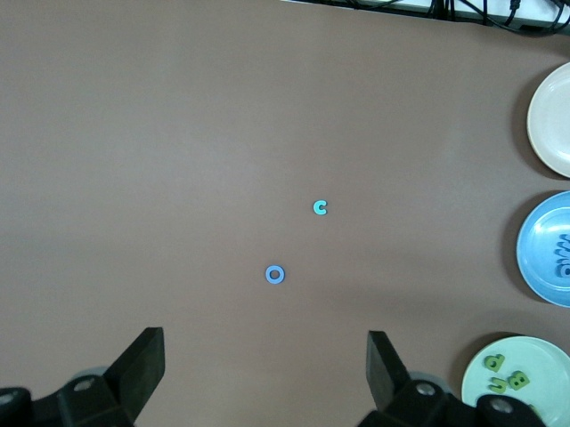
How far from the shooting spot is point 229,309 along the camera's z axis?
2.051 feet

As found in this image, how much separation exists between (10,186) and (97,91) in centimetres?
24.2

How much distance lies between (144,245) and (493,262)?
62.3 centimetres

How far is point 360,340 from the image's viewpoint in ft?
2.020

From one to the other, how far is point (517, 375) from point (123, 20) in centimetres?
94.0

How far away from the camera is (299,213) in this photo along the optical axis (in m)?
0.612

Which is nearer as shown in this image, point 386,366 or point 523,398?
point 386,366

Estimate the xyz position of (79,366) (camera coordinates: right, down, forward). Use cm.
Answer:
(-39.0, 27.9, 64.1)

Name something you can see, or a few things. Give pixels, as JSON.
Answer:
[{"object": "loose blue ring-shaped letter", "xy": [275, 275]}]

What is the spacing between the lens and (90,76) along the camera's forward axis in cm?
62.0

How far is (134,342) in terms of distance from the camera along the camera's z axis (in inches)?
5.21

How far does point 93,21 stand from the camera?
61.6 cm

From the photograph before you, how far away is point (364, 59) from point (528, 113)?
28.9 centimetres

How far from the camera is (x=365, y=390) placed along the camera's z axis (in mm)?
619

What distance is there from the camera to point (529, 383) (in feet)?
1.969

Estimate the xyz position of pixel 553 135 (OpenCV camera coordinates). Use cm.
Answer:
(45.2, -13.9, 58.2)

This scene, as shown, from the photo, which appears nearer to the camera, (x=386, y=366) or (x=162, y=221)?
(x=386, y=366)

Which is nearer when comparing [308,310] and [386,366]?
[386,366]
